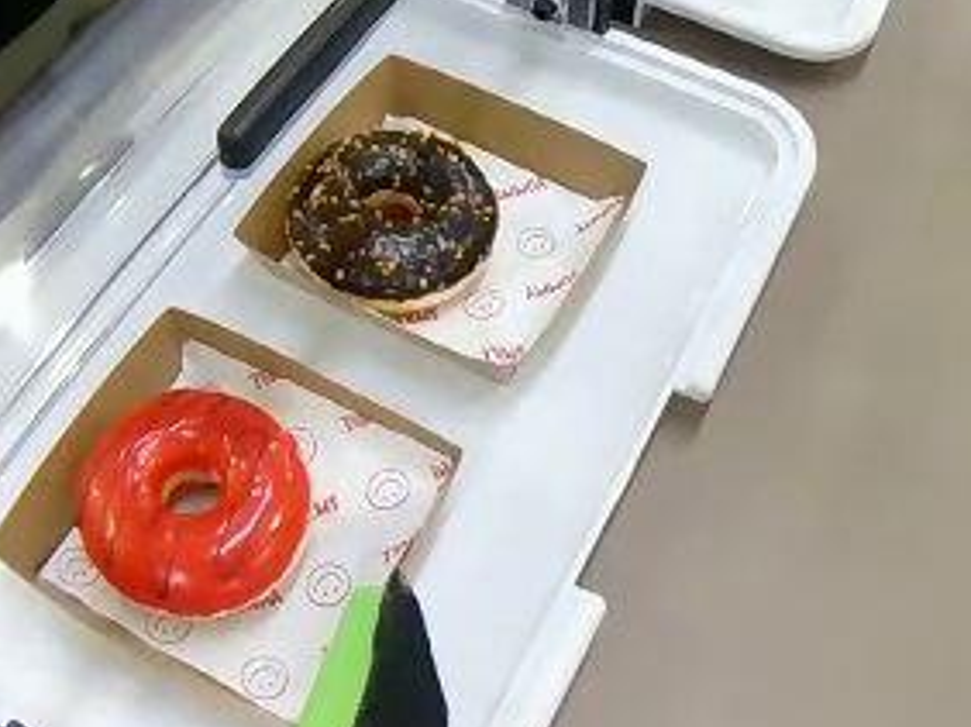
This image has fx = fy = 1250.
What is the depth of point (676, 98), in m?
0.62
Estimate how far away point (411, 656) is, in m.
0.13
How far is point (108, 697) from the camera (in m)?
0.41
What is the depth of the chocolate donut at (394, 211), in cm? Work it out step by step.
True size ≈ 8.8 cm
Edge pixels: (327, 150), (464, 287)
Apparent size = √((464 − 327)² + (287 − 150)²) = 194 px
Distance = focal length × true size / apparent size = 1250 × 8.8 / 194 = 56.7 cm
